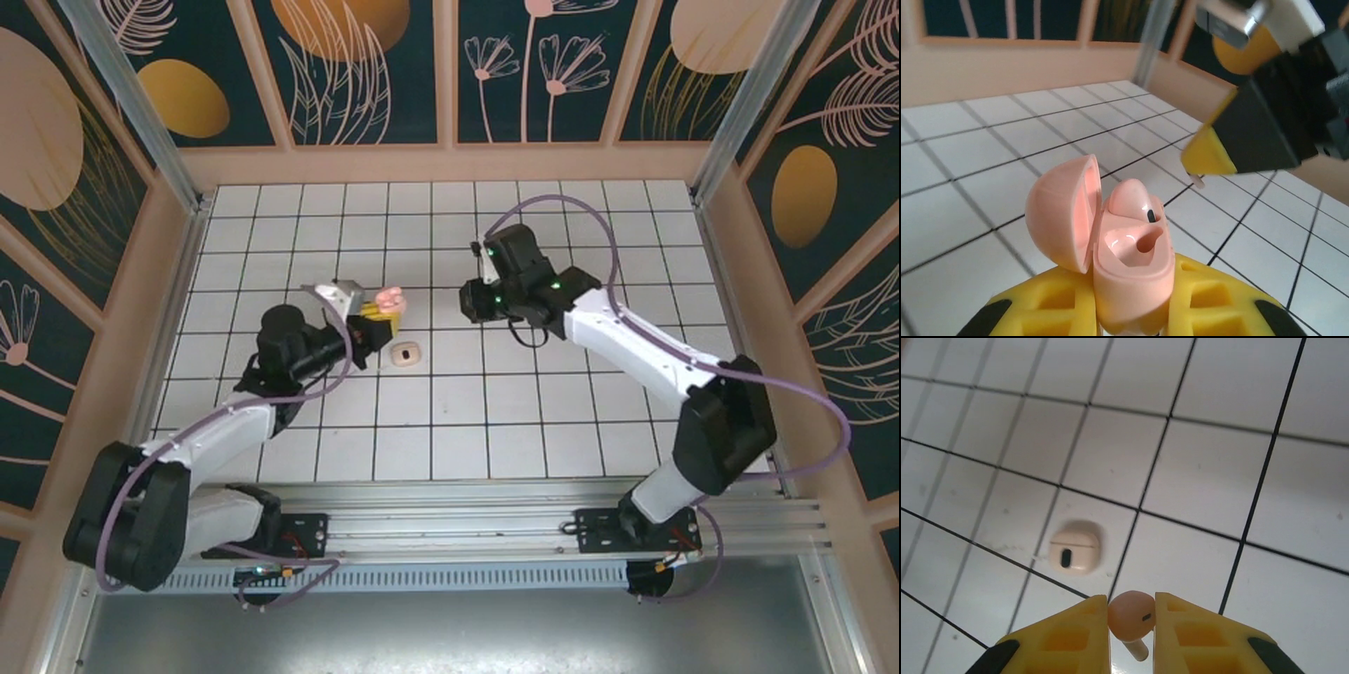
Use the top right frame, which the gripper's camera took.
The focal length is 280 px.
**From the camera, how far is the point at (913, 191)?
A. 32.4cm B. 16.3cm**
A

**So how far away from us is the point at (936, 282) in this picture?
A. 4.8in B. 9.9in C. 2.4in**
B

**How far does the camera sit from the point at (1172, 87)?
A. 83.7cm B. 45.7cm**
A

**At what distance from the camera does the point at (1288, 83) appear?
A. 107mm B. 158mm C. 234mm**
B

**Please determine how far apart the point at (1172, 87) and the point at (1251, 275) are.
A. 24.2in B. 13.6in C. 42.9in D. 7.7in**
A

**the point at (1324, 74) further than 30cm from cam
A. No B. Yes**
A

